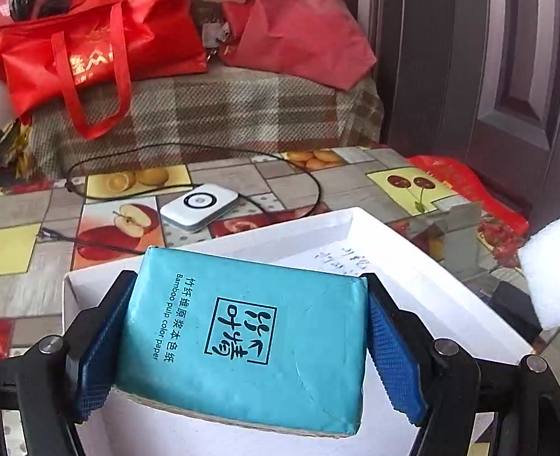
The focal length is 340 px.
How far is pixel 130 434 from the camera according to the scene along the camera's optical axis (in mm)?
176

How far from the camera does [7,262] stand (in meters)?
0.289

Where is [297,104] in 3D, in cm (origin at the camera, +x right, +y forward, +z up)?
(3.6, 62.9, 23.6)

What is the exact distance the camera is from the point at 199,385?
8.0 cm

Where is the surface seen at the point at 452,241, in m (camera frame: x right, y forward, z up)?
(0.188, 0.340, -0.018)

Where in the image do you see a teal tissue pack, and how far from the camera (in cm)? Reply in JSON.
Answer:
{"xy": [246, 336], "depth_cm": 8.8}

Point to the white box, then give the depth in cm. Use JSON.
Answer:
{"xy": [419, 275], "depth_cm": 31.4}

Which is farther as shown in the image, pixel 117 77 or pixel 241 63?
pixel 241 63

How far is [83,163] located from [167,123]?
0.588ft

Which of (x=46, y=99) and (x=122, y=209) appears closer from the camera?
(x=122, y=209)

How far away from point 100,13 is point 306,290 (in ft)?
1.969

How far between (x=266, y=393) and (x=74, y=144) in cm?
61.9

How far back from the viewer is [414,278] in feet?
1.046

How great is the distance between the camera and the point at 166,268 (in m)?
0.097

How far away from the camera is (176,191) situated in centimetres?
45.2

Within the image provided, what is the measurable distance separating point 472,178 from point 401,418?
676 millimetres

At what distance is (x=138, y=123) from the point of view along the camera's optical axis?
0.563m

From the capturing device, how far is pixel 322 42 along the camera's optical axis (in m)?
0.572

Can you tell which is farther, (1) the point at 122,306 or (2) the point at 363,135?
(2) the point at 363,135
